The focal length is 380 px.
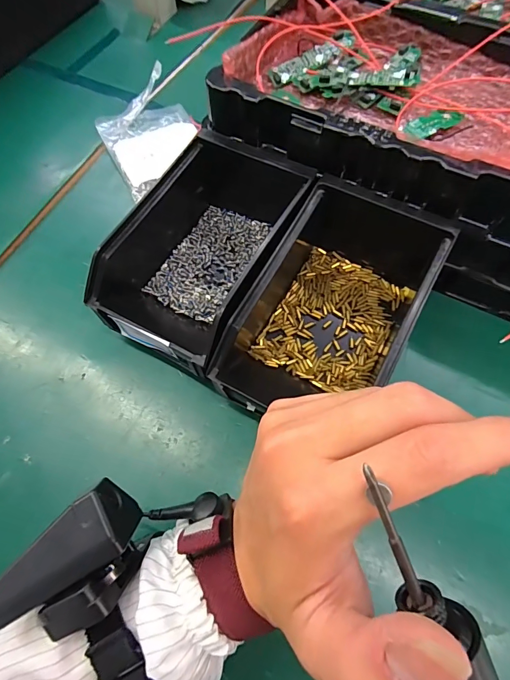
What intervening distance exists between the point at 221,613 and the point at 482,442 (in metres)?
0.131

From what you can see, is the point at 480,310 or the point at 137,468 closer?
the point at 137,468

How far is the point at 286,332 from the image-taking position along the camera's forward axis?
12.11 inches

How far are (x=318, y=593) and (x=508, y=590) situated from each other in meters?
0.190

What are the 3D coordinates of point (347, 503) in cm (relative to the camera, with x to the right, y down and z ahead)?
(2.9, 5.1, 11.7)

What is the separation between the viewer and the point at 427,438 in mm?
119

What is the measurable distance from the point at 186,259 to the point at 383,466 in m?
0.262

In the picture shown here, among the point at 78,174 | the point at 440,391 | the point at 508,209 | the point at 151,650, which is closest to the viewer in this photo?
the point at 151,650

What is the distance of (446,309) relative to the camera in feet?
1.047

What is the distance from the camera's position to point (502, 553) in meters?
0.244

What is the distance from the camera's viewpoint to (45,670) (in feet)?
0.545

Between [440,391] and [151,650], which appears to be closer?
[151,650]

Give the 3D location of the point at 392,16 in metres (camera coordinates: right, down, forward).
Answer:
(0.118, -0.278, 0.324)

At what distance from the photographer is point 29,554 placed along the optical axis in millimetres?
166

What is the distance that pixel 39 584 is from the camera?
0.163 meters

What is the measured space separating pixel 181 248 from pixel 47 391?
16.2 cm

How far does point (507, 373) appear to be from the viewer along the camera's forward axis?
0.306m

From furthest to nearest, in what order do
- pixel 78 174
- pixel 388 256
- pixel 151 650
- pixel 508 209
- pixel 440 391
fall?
pixel 78 174
pixel 388 256
pixel 440 391
pixel 508 209
pixel 151 650

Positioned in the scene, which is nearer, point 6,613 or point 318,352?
point 6,613

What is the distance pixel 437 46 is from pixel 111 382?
15.60 inches

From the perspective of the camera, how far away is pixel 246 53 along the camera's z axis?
301mm

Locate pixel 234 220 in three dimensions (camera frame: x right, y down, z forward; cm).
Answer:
(-1.9, -11.1, 35.2)

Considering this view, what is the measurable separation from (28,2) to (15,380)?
18.52 inches
